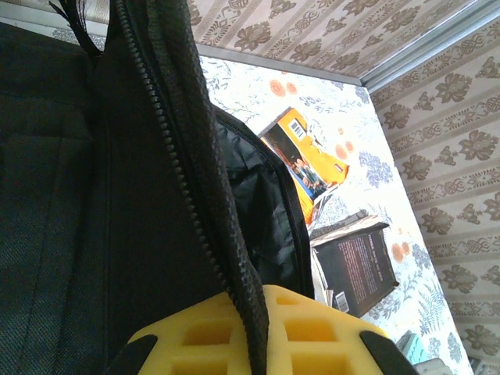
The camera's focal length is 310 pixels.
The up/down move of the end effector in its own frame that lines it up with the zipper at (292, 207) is 7 centimetres down.
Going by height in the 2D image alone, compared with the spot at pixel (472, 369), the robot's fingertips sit higher.
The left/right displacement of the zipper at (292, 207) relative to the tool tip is 4 centimetres right.
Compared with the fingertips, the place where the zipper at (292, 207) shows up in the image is higher.
